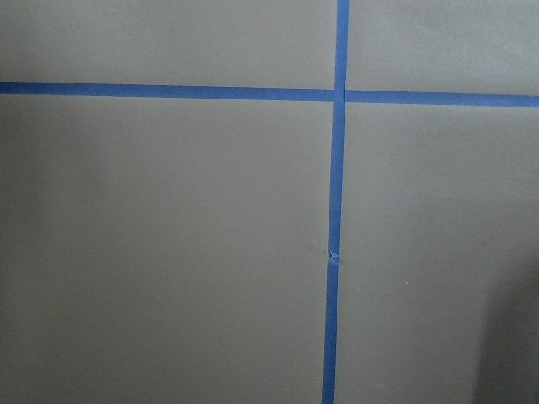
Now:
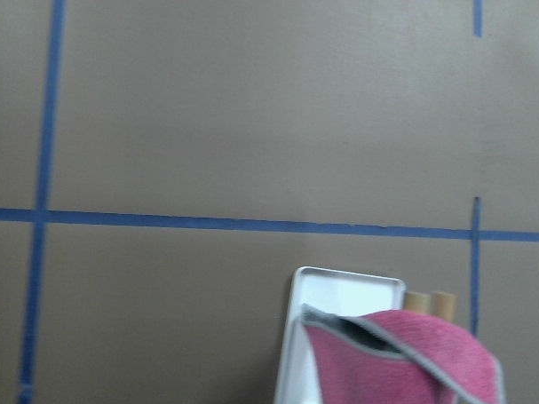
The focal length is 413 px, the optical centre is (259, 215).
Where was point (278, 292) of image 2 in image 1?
out of view
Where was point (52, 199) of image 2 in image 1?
[350, 79]
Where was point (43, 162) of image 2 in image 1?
[341, 41]
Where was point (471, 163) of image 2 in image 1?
out of view
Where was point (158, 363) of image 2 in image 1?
[452, 240]
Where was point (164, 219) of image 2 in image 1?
[458, 95]
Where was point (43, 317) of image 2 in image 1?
[346, 192]
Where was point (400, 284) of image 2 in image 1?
out of view
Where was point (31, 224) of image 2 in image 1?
[331, 103]
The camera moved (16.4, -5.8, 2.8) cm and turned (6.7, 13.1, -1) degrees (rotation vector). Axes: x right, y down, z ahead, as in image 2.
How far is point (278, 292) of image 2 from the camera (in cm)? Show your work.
Match in image 1: out of view, so can't triangulate
Estimated depth ≈ 37.1 cm
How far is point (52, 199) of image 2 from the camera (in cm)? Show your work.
Match in image 1: (350, 79)
Lens distortion: small
With the camera's turn undone = (350, 79) rotated by (-6.7, -13.1, 1) degrees = (255, 134)
Disparity in x = 255 − 52 = 203 px
Pixels from centre = 255 − 259 = -4 px
Depth = (focal length × move right − pixels from centre × move ahead) ÷ disparity = (413 × 16.4 − (-4) × 2.8) ÷ 203 = (6773.2 − (-11.2)) ÷ 203 = 6784.4 ÷ 203 = 33.4 cm
